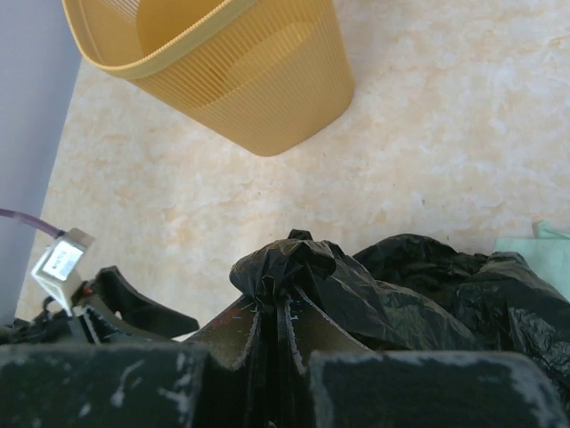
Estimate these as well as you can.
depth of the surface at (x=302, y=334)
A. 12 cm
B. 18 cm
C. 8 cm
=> C
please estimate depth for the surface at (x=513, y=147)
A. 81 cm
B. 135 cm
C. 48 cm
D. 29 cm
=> C
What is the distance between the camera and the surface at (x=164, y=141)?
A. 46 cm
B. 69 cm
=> B
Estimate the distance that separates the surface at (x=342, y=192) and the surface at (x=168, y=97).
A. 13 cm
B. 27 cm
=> B
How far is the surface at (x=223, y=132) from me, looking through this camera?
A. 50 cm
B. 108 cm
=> A
